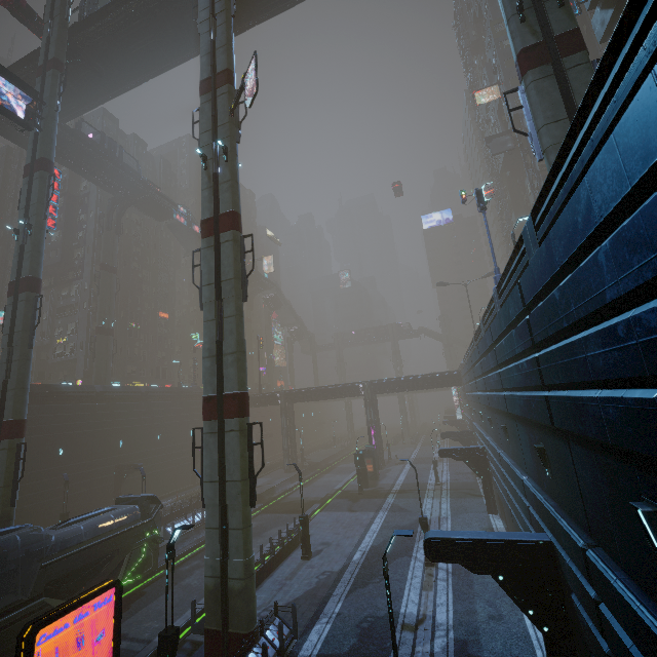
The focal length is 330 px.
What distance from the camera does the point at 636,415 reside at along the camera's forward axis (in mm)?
4012

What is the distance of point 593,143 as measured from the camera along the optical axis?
187 inches

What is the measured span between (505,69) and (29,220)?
5408 cm

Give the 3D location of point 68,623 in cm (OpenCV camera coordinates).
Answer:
(-1312, 1488, 1656)

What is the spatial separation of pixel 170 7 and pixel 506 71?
39.5 metres

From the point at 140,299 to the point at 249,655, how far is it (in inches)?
2211

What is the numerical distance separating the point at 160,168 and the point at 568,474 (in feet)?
260

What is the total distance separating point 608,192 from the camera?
12.5ft

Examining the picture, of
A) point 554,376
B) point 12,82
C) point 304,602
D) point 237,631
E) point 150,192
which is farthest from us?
point 150,192

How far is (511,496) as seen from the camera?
53.8 feet

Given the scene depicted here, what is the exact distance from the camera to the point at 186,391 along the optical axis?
166 feet

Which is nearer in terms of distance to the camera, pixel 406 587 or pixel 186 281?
pixel 406 587

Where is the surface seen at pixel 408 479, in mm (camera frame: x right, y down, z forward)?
(9218, 17544, 38062)

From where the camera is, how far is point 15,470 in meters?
18.7

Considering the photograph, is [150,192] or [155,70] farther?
[150,192]

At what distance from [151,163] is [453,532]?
7936 centimetres

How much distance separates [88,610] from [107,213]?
47.0 meters

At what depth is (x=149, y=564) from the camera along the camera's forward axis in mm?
21141

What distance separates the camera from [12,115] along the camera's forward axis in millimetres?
22078

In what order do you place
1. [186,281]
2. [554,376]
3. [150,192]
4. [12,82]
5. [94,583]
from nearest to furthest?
[554,376]
[94,583]
[12,82]
[150,192]
[186,281]

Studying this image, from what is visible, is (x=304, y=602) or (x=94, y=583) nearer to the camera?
(x=304, y=602)

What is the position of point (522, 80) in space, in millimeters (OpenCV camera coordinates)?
(7741, -9917, 13141)

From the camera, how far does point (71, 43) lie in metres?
27.6
